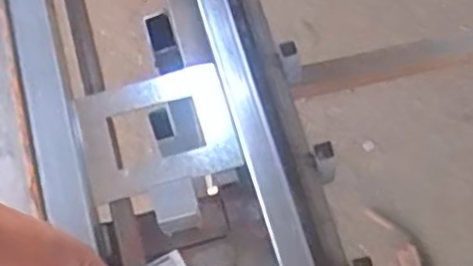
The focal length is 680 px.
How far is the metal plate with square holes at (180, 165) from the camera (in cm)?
68.5
